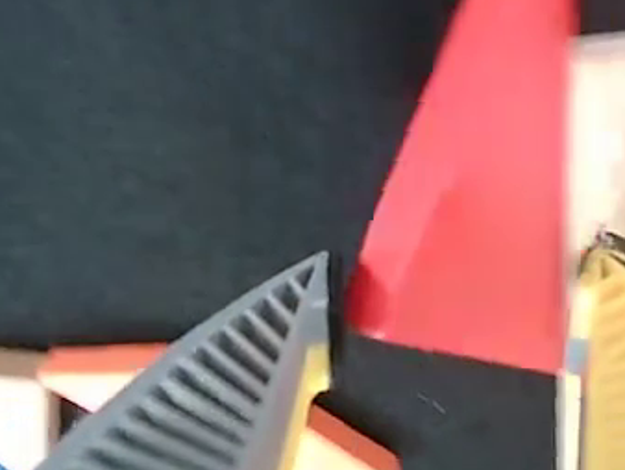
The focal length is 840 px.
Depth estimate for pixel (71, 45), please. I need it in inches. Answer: 5.1 in
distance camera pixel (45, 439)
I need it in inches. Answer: 6.9 in
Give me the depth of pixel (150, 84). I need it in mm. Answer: 133 mm
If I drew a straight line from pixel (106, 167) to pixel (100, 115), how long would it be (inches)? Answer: 0.4 in
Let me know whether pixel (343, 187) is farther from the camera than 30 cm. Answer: no
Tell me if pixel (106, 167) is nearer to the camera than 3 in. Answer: no
